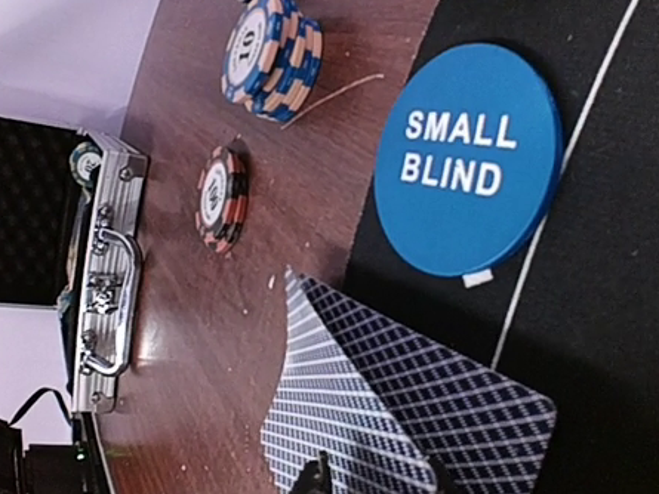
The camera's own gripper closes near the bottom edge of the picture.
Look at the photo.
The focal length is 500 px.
remaining fingertip advance to the blue button?
3.0 centimetres.
Could you tell me the side and height adjustment to line the gripper up with the blue button?
Right by 1.8 centimetres and up by 5.7 centimetres.
